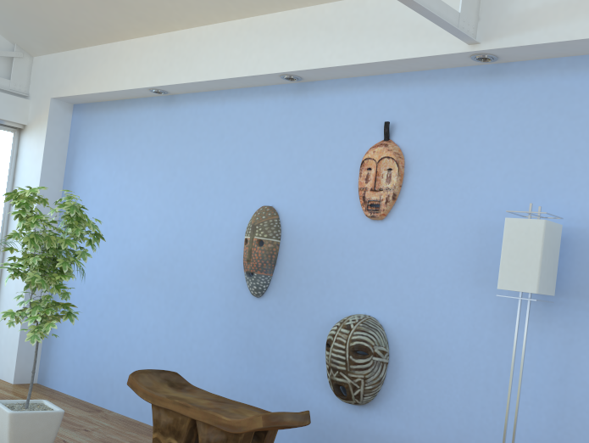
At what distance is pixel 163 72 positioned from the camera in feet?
16.1

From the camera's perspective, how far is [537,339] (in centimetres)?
325

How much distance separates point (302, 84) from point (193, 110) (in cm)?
94

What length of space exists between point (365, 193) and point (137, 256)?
1964 millimetres

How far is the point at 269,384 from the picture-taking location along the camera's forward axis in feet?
13.9

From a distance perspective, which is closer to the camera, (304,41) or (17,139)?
(304,41)

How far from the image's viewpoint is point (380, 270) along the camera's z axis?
384 centimetres

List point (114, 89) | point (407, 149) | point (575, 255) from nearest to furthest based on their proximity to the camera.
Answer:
point (575, 255), point (407, 149), point (114, 89)

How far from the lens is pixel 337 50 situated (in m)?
3.95

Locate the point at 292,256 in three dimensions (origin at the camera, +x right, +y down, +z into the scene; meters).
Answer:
(-0.01, 0.20, 4.24)

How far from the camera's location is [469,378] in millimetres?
3434

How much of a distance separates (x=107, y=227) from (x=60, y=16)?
4.90 feet

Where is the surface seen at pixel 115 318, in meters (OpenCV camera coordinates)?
(-1.26, 0.68, 5.26)

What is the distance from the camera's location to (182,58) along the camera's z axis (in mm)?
4798

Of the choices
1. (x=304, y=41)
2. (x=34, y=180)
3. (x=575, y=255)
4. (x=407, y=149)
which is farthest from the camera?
(x=34, y=180)

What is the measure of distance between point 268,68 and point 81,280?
92.3 inches

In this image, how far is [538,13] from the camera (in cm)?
323

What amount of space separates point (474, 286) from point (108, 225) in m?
2.96

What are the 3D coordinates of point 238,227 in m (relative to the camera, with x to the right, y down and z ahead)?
(-0.34, 0.04, 4.56)

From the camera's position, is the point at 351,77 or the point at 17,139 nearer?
the point at 351,77

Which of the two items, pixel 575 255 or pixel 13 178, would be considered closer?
pixel 575 255

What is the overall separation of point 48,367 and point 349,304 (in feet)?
9.55

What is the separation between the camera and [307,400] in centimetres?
404
